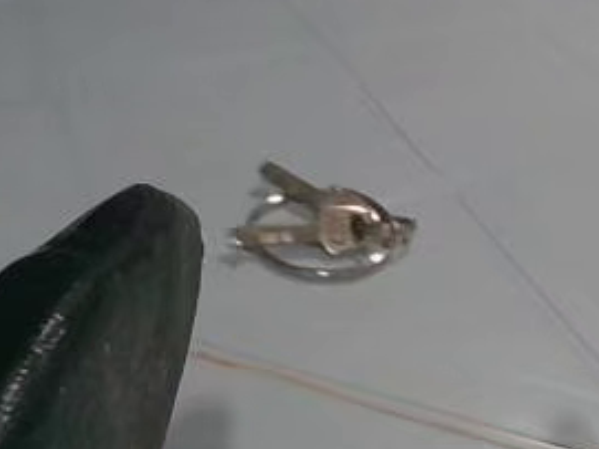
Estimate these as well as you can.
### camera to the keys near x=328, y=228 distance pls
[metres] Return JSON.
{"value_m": 0.257}

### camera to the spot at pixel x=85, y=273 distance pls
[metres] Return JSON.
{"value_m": 0.078}

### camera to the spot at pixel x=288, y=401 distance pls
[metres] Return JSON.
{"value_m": 0.202}

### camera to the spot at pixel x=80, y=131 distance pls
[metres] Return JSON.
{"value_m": 0.303}

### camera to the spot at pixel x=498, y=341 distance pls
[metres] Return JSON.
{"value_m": 0.223}

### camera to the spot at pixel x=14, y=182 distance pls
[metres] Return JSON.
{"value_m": 0.274}

